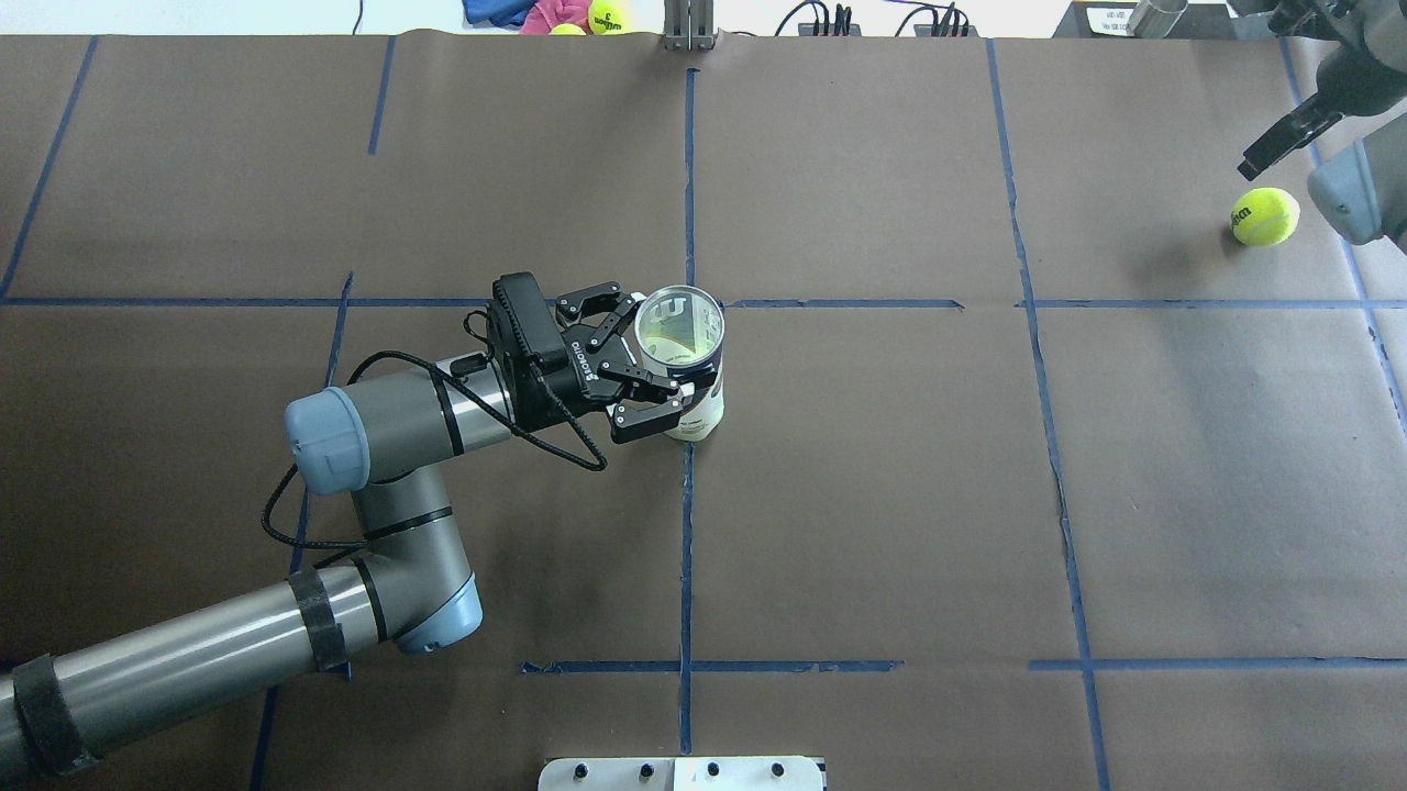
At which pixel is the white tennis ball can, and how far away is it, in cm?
(682, 330), 74.0 cm
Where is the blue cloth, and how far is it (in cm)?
(508, 13), 117.2 cm
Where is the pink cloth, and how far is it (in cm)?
(544, 15), 116.0 cm
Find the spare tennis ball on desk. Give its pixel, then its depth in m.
(606, 17), 1.121 m
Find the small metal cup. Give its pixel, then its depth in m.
(1148, 18), 1.075 m
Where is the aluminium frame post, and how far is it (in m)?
(688, 24), 0.990 m
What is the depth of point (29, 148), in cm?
96.9
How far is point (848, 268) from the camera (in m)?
0.917
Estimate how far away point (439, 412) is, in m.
0.568
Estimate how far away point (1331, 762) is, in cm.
73.2
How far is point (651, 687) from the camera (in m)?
0.751
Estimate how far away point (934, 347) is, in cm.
88.4
